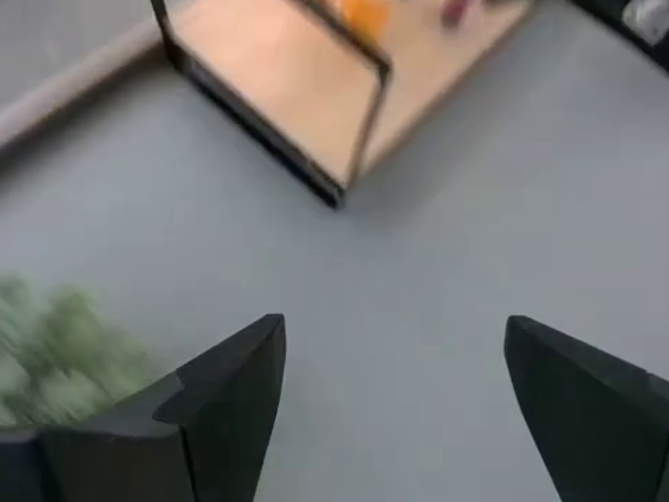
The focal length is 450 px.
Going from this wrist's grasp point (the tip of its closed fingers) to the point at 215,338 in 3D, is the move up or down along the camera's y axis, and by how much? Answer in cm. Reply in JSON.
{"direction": "down", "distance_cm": 4.6}

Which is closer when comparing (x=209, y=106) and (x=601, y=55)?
(x=209, y=106)

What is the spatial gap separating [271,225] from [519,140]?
0.265 metres

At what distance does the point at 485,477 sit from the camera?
0.342 meters

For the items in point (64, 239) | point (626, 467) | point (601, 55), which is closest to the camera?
point (626, 467)

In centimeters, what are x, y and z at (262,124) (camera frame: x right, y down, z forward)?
(-5.8, -10.2, 37.0)

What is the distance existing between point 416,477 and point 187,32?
395 mm

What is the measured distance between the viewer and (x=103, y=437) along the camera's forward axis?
4.4cm

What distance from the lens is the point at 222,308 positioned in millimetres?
354

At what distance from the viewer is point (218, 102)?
393 millimetres

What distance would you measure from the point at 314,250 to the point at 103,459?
337mm

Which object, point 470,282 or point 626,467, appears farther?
point 470,282

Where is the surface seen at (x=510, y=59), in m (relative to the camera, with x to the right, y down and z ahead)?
(0.191, -0.208, 0.480)

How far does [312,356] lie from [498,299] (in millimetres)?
170

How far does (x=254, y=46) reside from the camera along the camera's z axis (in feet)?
1.248

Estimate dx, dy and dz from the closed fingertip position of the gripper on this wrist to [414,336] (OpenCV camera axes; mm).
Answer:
(51, 51, 260)

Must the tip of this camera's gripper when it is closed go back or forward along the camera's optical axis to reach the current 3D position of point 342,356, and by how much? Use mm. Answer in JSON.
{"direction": "forward", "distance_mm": 247}

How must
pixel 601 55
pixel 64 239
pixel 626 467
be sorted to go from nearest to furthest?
pixel 626 467 < pixel 64 239 < pixel 601 55

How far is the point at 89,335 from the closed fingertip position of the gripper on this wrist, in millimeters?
213

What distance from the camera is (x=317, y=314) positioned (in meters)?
0.363

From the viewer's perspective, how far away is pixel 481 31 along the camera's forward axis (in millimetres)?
427

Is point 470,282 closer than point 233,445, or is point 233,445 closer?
point 233,445

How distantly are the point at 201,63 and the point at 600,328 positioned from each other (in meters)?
0.413

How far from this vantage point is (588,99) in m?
0.479

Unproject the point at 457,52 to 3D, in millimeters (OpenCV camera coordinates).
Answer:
(115, -185, 414)

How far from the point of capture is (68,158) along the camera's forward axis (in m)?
0.370

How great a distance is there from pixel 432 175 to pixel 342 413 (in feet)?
0.744
